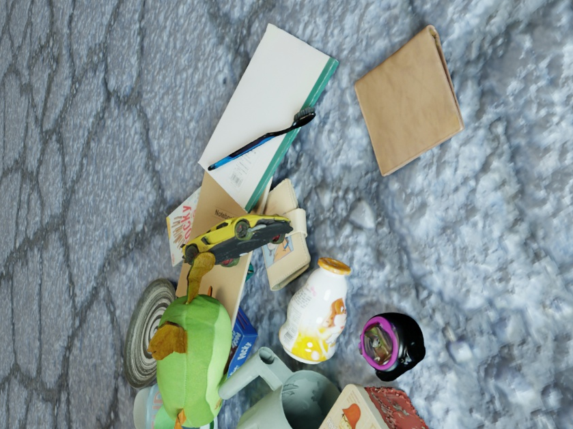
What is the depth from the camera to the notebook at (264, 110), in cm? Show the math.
Edge pixels: (305, 42), (223, 189)
Real span parallel to the image plane ≈ 21.3 cm
Span in the image = √((305 - 223)² + (189 - 42)²) = 168 px
Focal length ≈ 630 px
Distance = focal length × real span / span in the image = 630 × 21.3 / 168 = 79.9 cm
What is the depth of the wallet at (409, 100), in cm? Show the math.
Edge pixels: (431, 25), (382, 175)
Real span parallel to the image plane ≈ 15.4 cm
Span in the image = √((431 - 382)² + (175 - 25)²) = 158 px
Distance = focal length × real span / span in the image = 630 × 15.4 / 158 = 61.4 cm
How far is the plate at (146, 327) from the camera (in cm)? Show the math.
Edge pixels: (162, 278), (134, 388)
Real span parallel to the image plane ≈ 18.1 cm
Span in the image = √((162 - 134)² + (388 - 278)²) = 114 px
Distance = focal length × real span / span in the image = 630 × 18.1 / 114 = 100.0 cm
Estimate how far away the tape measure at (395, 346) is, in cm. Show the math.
Edge pixels: (373, 316), (411, 369)
Real span parallel to the image plane ≈ 6.1 cm
Span in the image = √((411 - 373)² + (369 - 316)²) = 65 px
Distance = focal length × real span / span in the image = 630 × 6.1 / 65 = 59.1 cm
